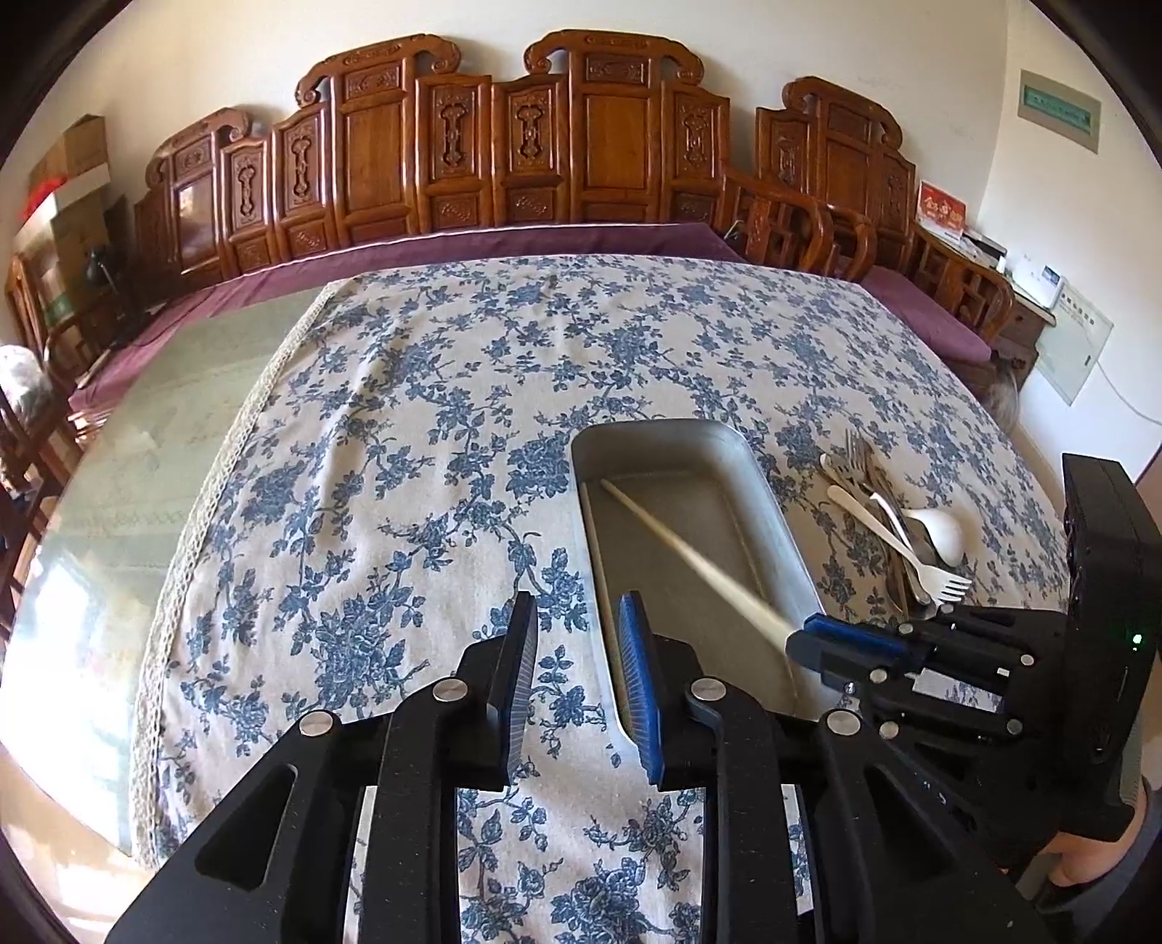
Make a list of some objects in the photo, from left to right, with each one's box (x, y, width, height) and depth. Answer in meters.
1. purple seat cushion: [70, 223, 673, 189], 1.040 m
2. blue floral tablecloth: [138, 256, 928, 688], 0.332 m
3. metal tray: [571, 419, 264, 299], 0.334 m
4. metal fork: [828, 428, 104, 180], 0.354 m
5. purple seat cushion: [861, 266, 130, 98], 0.865 m
6. white spoon: [901, 508, 64, 59], 0.285 m

